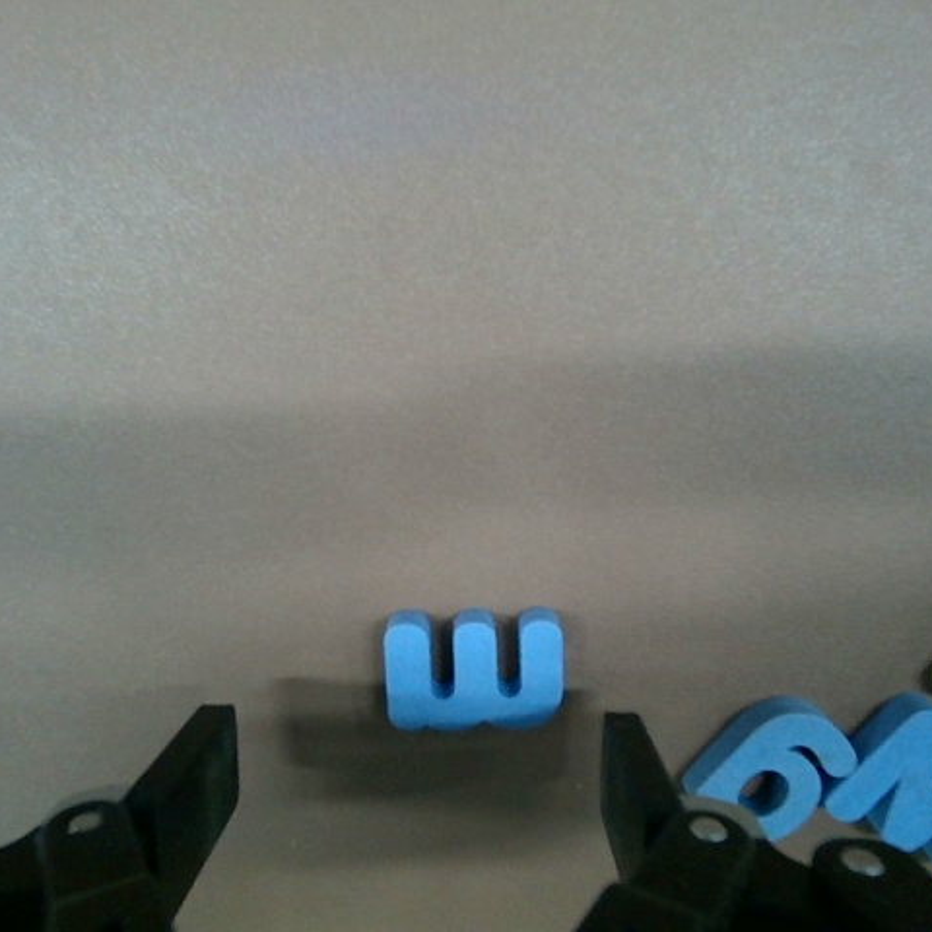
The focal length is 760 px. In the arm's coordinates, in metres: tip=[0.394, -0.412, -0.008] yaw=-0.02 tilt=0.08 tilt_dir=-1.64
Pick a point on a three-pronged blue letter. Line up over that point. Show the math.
Three-pronged blue letter: at (474, 670)
Where the gripper would land: (419, 755)
Error right in the picture ≈ 0.013 m
Error up in the picture ≈ 0.022 m
Picture right, in the arm's axes = (cos(yaw), sin(yaw)) = (cos(-0.02), sin(-0.02)) = (1.000, -0.020)
Picture up, in the arm's axes = (-sin(yaw), cos(yaw)) = (0.020, 1.000)
Move = error right · picture right + error up · picture up = 0.013 · (1.000, -0.020) + 0.022 · (0.020, 1.000) = (0.013, 0.022) m
New position = tip + move = (0.394, -0.412) + (0.013, 0.022) = (0.407, -0.390) m
Distance to move = √(0.013² + 0.022²) = 0.026 m
Lined up already (within 0.02 m)? 0.026 ≥ 0.02, so no
